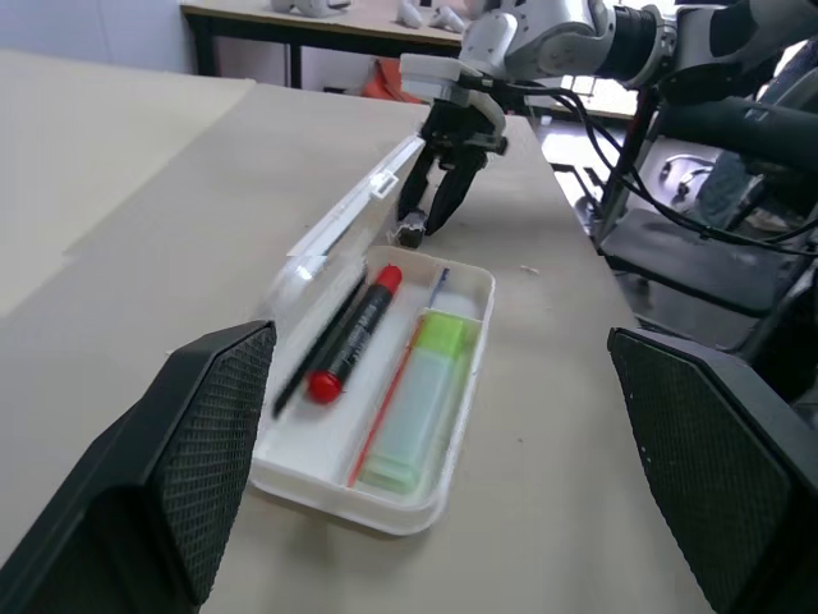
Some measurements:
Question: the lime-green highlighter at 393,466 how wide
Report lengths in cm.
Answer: Around 2.4 cm across.

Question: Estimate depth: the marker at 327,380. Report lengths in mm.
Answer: Roughly 241 mm from the viewpoint.

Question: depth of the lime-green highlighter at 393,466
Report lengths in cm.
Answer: About 21.2 cm from the camera.

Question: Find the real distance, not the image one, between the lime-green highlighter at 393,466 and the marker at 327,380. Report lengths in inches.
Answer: About 2.1 in, straight-line.

